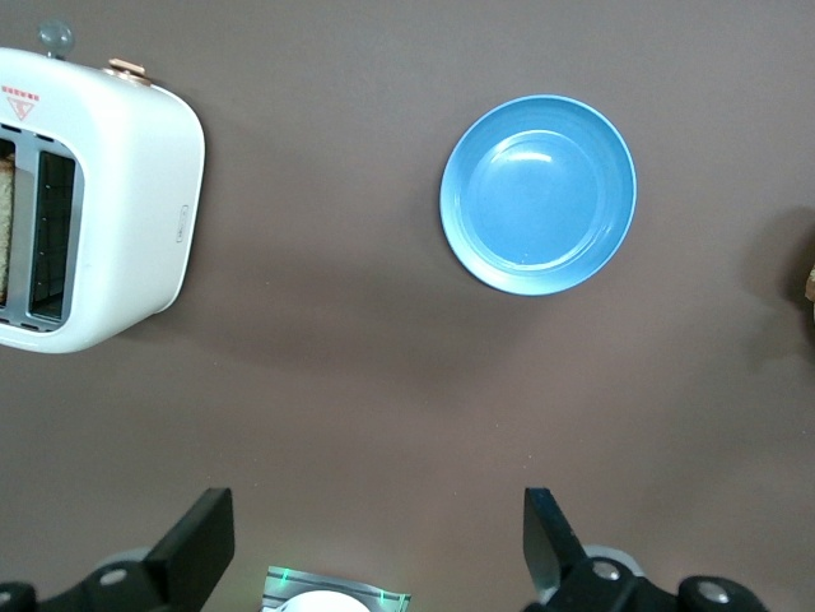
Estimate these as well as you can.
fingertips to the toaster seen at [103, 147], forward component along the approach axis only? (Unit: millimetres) 201 millimetres
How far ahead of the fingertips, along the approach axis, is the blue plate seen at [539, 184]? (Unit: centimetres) 36.4 centimetres
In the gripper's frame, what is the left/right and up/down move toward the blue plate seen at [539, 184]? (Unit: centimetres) 14.2 centimetres to the right and 16.3 centimetres up
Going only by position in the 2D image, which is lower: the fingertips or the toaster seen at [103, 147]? the fingertips
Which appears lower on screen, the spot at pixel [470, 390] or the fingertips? the fingertips
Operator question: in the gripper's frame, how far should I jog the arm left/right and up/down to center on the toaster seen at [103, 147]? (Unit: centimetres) 21.1 centimetres to the left and 16.3 centimetres up
